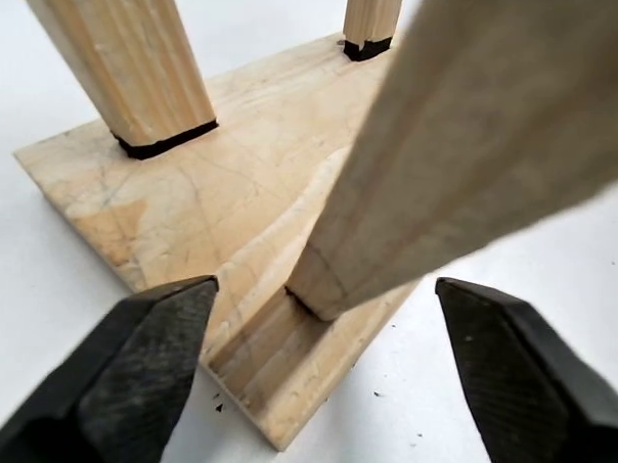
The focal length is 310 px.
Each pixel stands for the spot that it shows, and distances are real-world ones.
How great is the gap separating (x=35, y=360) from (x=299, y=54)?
0.221 m

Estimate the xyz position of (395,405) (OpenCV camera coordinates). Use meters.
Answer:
(0.034, 0.068, 0.116)

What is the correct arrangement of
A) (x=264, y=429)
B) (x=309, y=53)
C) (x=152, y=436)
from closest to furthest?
1. (x=152, y=436)
2. (x=264, y=429)
3. (x=309, y=53)

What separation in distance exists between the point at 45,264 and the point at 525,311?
0.571 feet

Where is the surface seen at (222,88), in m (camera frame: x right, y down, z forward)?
(-0.049, -0.082, 0.187)

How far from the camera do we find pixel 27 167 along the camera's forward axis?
0.462 feet

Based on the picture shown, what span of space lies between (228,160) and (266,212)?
0.032 metres

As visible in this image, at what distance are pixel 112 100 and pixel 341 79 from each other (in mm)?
136

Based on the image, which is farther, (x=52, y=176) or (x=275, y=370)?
(x=52, y=176)

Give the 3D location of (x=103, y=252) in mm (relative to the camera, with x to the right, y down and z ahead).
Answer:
(-73, 8, 112)

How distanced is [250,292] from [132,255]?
43 mm

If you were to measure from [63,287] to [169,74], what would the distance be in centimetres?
9.9

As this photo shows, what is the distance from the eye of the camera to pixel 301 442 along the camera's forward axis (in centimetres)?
10.6

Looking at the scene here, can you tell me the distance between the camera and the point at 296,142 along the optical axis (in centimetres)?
16.5

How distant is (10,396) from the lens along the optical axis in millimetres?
104

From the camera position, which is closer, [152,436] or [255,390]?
[152,436]

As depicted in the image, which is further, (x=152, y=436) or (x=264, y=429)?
(x=264, y=429)

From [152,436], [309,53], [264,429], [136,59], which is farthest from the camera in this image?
[309,53]

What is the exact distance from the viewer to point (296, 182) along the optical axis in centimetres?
14.2

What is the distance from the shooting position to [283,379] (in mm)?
98

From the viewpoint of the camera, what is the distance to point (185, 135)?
0.139 meters

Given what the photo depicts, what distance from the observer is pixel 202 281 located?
0.082m

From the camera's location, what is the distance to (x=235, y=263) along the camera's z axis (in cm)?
10.9
